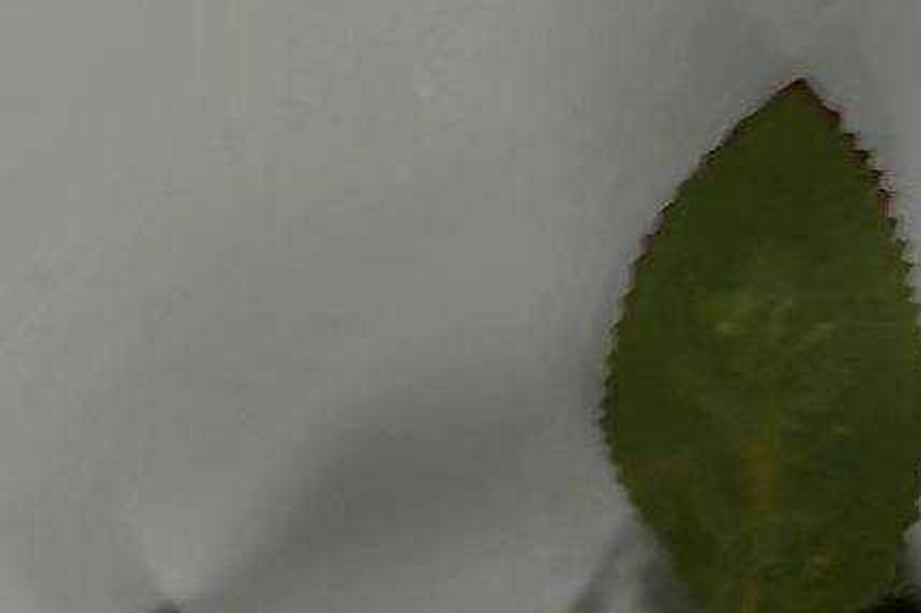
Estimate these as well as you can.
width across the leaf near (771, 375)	35 millimeters
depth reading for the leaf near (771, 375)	83 millimeters
